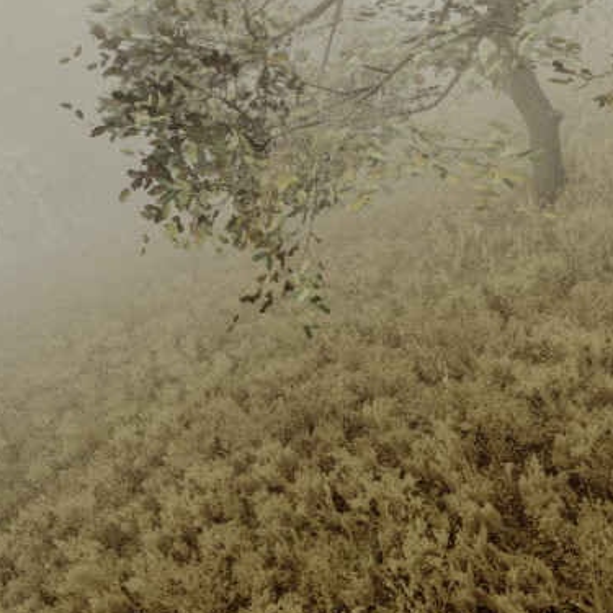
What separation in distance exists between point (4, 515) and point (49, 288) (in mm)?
16164

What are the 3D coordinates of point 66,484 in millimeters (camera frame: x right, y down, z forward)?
(-3708, 2759, 7445)

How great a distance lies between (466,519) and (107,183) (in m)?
32.4

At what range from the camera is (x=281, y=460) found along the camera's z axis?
6.16 m

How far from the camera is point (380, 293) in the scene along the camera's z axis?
9.33 m

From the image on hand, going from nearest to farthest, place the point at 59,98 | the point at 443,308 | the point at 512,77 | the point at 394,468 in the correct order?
the point at 394,468, the point at 443,308, the point at 512,77, the point at 59,98

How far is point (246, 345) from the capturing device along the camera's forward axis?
8.95m

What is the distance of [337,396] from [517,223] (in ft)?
16.1

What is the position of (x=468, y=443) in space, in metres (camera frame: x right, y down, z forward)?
(1.52, 1.35, 5.31)

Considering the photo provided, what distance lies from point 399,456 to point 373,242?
6.11 metres

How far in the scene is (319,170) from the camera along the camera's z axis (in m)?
7.35

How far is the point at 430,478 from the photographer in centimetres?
550

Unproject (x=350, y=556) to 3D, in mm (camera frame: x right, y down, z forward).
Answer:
(388, 2369, 4923)

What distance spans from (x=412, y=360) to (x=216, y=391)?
3.25 m

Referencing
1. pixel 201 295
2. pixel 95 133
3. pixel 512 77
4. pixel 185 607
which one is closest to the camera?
pixel 185 607

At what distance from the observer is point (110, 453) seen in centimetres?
742

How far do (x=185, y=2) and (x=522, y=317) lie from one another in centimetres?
546

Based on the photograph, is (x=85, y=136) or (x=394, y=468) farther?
(x=85, y=136)

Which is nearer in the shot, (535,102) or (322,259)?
(535,102)

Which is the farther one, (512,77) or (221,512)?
(512,77)

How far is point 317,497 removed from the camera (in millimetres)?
5520

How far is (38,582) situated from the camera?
5677mm

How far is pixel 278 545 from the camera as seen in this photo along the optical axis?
5.12 metres
